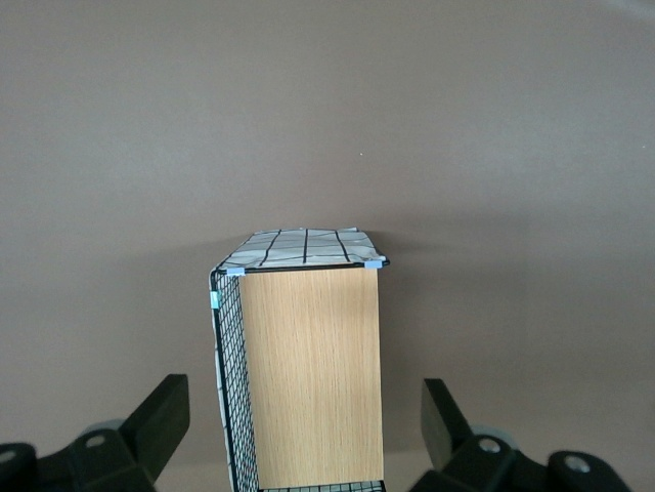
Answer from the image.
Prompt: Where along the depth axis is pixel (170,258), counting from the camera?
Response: It's roughly 556 millimeters from the lens.

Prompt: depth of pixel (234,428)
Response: Around 370 millimeters.

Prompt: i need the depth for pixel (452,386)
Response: About 625 millimeters.

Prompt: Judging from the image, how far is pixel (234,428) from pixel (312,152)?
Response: About 351 millimeters.

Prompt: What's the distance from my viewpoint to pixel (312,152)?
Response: I'd estimate 540 millimeters.

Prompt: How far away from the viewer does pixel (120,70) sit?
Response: Depth: 518 millimeters.

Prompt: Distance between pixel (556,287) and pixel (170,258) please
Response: Around 557 millimeters.

